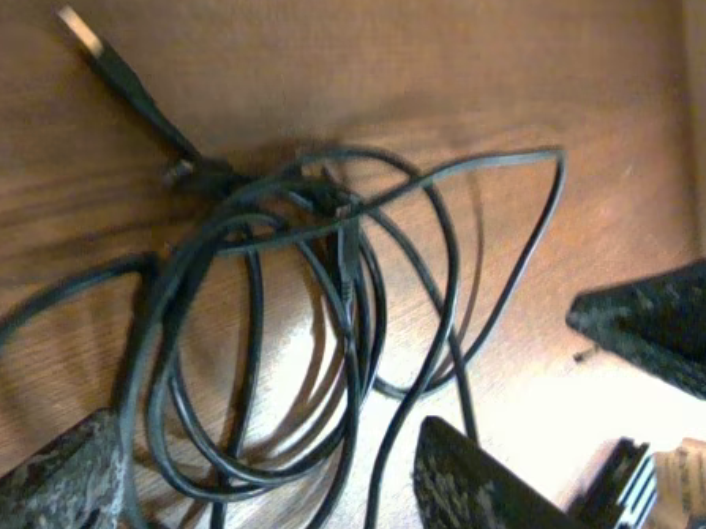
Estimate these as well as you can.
Up or down, going by the wrist camera, to point the end effector at the plug @ (82, 32)?
Up
how far ahead of the gripper tips is the plug @ (82, 32) along its axis
Don't use digits.
Twelve centimetres
Which direction and how far sideways to align the fingertips with the plug @ (82, 32)? Don't use digits.
Seven centimetres left
